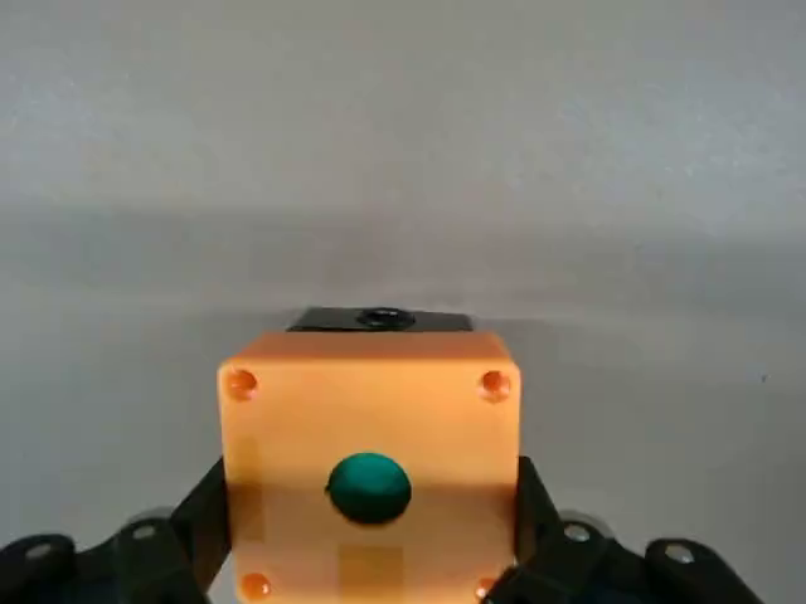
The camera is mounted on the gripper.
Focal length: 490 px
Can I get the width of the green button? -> Maybe 22 millimetres.
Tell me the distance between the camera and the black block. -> The black block sits about 188 millimetres away.
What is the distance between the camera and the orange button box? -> Roughly 127 millimetres from the viewpoint.
